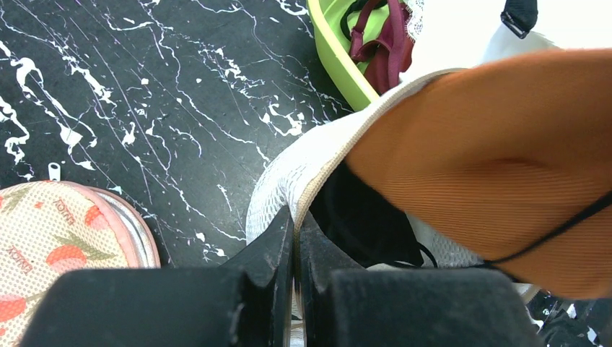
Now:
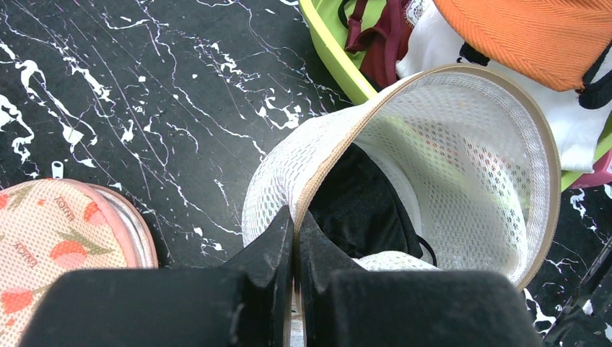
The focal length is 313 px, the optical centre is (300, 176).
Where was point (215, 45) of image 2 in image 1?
[219, 50]
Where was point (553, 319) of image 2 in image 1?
[541, 322]
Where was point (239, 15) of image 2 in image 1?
[244, 22]
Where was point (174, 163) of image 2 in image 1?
[176, 167]
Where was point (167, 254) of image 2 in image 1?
[168, 259]
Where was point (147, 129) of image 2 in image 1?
[149, 132]
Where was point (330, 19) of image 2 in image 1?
[335, 29]
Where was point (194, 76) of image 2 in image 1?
[198, 80]
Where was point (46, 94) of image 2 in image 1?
[43, 93]
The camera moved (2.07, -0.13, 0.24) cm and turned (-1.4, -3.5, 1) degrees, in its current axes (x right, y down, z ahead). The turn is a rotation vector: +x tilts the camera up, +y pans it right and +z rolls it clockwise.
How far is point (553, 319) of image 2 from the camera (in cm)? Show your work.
Match in image 1: (541, 322)
Lens distortion: small
Corrected for the turn = (541, 322) rotated by (1.4, 3.5, -1) degrees = (573, 315)
Shift in x = 573 - 553 = 20 px
Pixels from centre = 573 - 300 = 273 px
Depth = (focal length * move right - pixels from centre * move ahead) / shift = (313 * 2.07 - 273 * 0.24) / 20 = (647.91 - 65.52) / 20 = 582.39 / 20 = 29.1 cm
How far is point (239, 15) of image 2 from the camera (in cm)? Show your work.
Match in image 1: (244, 22)
Lens distortion: small
Corrected for the turn = (244, 22) rotated by (1.4, 3.5, -1) degrees = (260, 15)
Shift in x = 260 - 239 = 21 px
Pixels from centre = 260 - 300 = -40 px
Depth = (focal length * move right - pixels from centre * move ahead) / shift = (313 * 2.07 - (-40) * 0.24) / 21 = (647.91 - (-9.6)) / 21 = 657.51 / 21 = 31.3 cm
